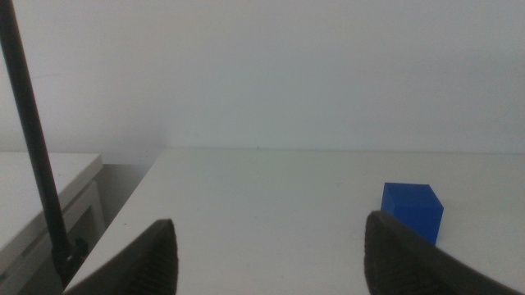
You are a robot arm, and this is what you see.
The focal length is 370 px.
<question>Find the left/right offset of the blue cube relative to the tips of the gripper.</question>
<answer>152 mm right</answer>
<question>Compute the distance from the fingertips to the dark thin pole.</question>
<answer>about 413 mm</answer>
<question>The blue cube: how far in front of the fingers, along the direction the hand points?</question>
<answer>about 240 mm</answer>
